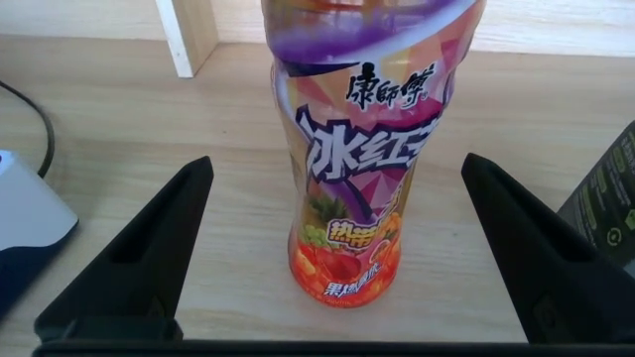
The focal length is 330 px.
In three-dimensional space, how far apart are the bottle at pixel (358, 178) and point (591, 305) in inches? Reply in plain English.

The distance is about 2.5 in.

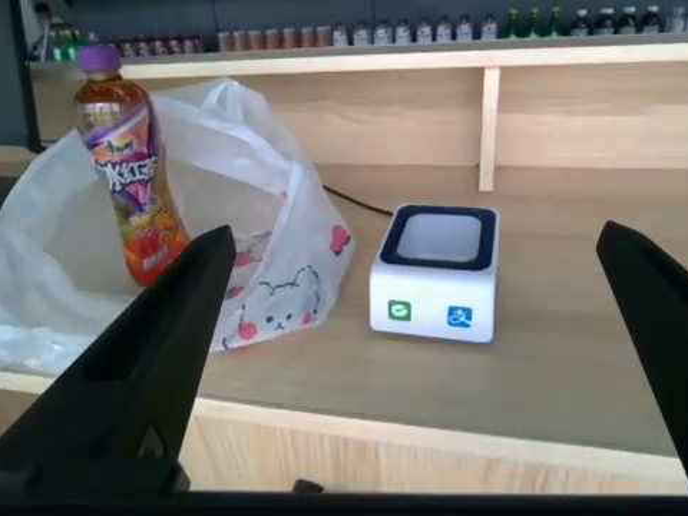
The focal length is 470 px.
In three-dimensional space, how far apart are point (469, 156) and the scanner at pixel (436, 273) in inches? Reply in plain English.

The distance is about 16.2 in.

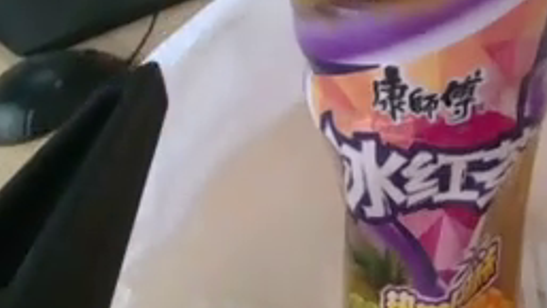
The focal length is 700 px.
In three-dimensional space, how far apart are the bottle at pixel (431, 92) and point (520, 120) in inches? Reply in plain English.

The distance is about 1.0 in.

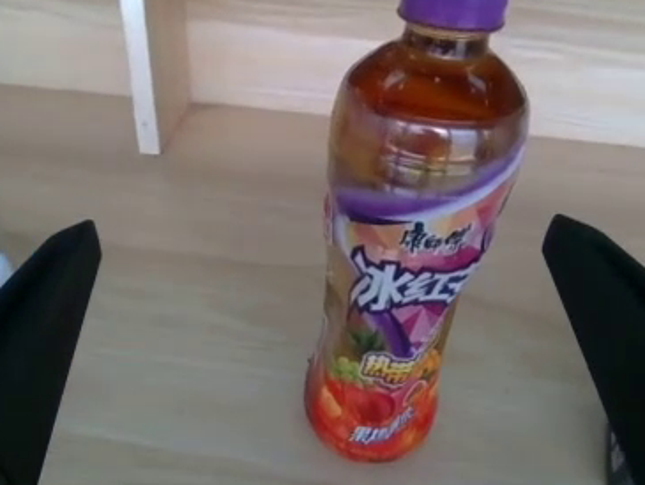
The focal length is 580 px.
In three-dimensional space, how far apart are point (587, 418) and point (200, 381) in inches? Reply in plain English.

The distance is about 8.0 in.

